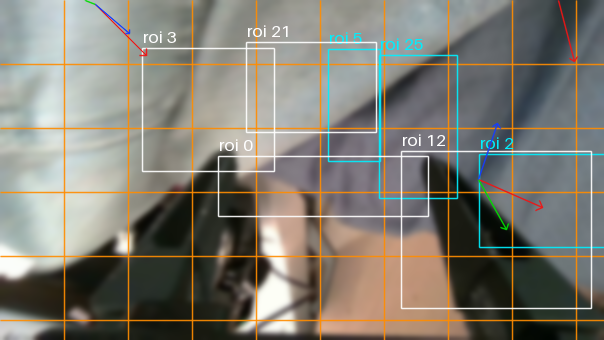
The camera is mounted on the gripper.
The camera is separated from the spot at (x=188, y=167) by 7 inches.
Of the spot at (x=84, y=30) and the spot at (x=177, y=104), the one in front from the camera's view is the spot at (x=84, y=30).
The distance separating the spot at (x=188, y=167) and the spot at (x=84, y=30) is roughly 3 inches.
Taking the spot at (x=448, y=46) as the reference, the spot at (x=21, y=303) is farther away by 7 inches.
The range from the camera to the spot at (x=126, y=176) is 6 inches.
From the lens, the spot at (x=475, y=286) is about 3 inches away.
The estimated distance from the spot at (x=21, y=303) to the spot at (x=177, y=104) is 12 inches.
